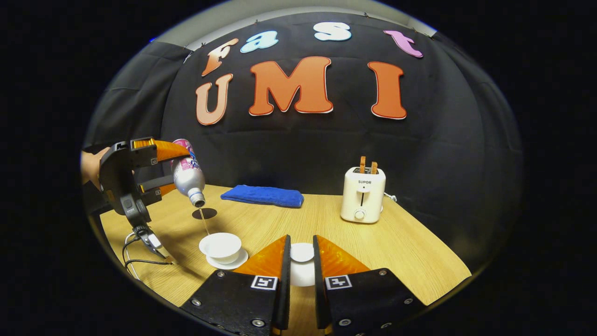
Q: Which is farther away in this picture, the surface at (196, 248) or the surface at (287, 85)?
A: The surface at (287, 85).
Q: What's the distance to the surface at (217, 151) from the camera position? A rough figure will do. Don't use digits.
A: Seventy-four centimetres.
Q: Which of the surface at (365, 144) and the surface at (186, 132) is at the front, depth-wise?
A: The surface at (365, 144).
Q: The surface at (250, 278) — depth? A rough figure will do. Don't use digits.
A: Seven centimetres.
Q: What's the z-distance of the surface at (373, 108) from the camera? A rough figure will do. Don't use digits.
A: Forty-eight centimetres.
